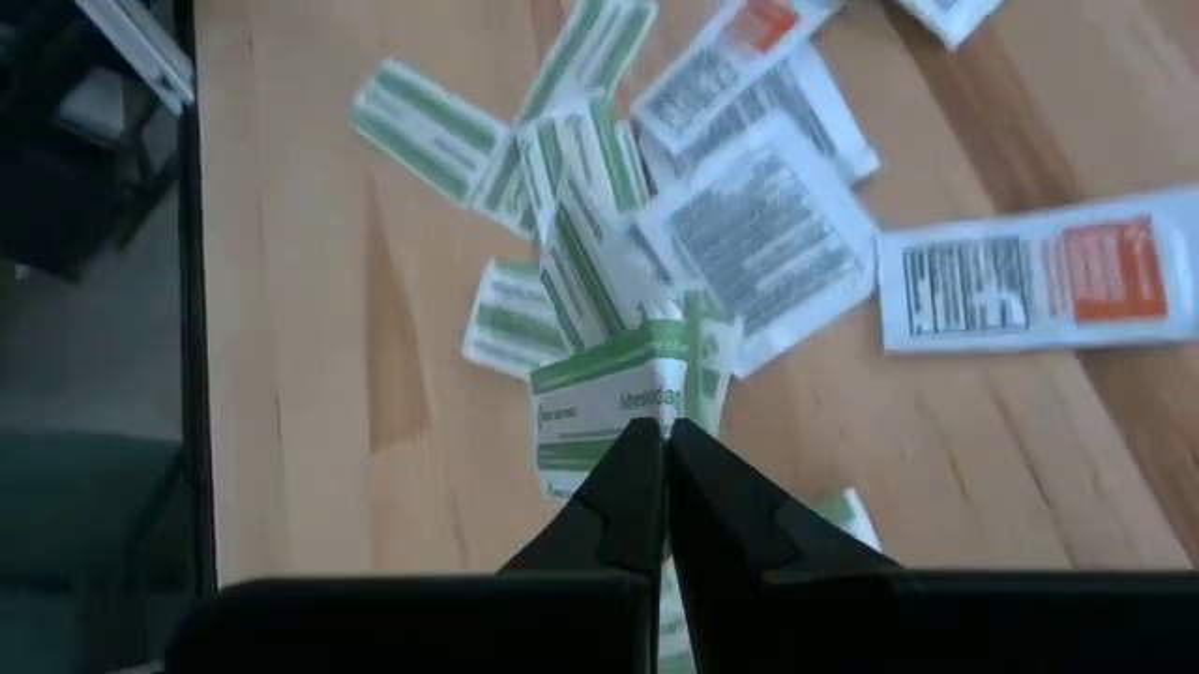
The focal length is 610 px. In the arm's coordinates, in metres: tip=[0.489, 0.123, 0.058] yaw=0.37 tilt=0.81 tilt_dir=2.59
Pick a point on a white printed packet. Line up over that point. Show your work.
White printed packet: pixel (1072, 278)
Spot straight below the gripper: (770, 455)
Gap right in the picture ~ 0.070 m
Gap up in the picture ~ 0.036 m
Picture right, in the arm's axes = (cos(yaw), sin(yaw)) = (cos(0.37), sin(0.37)) = (0.932, 0.362)
Picture up, in the arm's axes = (-sin(yaw), cos(yaw)) = (-0.362, 0.932)
Move = gap right * picture right + gap up * picture up = 0.070 * (0.932, 0.362) + 0.036 * (-0.362, 0.932) = (0.052, 0.059) m
Target = tip + move = (0.489, 0.123) + (0.052, 0.059) = (0.541, 0.182) m
Distance to move = sqrt(0.052**2 + 0.059**2) = 0.079 m
Already lined up (within 0.02 m)? 0.079 >= 0.02, so no
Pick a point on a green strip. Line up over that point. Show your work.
Green strip: pixel (377, 130)
Spot straight below the gripper: (770, 455)
Gap right in the picture ~ -0.157 m
Gap up in the picture ~ 0.142 m
Picture right, in the arm's axes = (cos(yaw), sin(yaw)) = (cos(0.37), sin(0.37)) = (0.932, 0.362)
Picture up, in the arm's axes = (-sin(yaw), cos(yaw)) = (-0.362, 0.932)
Move = gap right * picture right + gap up * picture up = -0.157 * (0.932, 0.362) + 0.142 * (-0.362, 0.932) = (-0.198, 0.076) m
Target = tip + move = (0.489, 0.123) + (-0.198, 0.076) = (0.291, 0.199) m
Distance to move = sqrt((-0.198)**2 + 0.076**2) = 0.212 m
Already lined up (within 0.02 m)? 0.212 >= 0.02, so no
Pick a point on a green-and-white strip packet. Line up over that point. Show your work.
Green-and-white strip packet: pixel (422, 124)
Spot straight below the gripper: (770, 455)
Gap right in the picture ~ -0.130 m
Gap up in the picture ~ 0.136 m
Picture right, in the arm's axes = (cos(yaw), sin(yaw)) = (cos(0.37), sin(0.37)) = (0.932, 0.362)
Picture up, in the arm's axes = (-sin(yaw), cos(yaw)) = (-0.362, 0.932)
Move = gap right * picture right + gap up * picture up = -0.130 * (0.932, 0.362) + 0.136 * (-0.362, 0.932) = (-0.170, 0.080) m
Target = tip + move = (0.489, 0.123) + (-0.170, 0.080) = (0.319, 0.203) m
Distance to move = sqrt((-0.170)**2 + 0.080**2) = 0.188 m
Already lined up (within 0.02 m)? 0.188 >= 0.02, so no
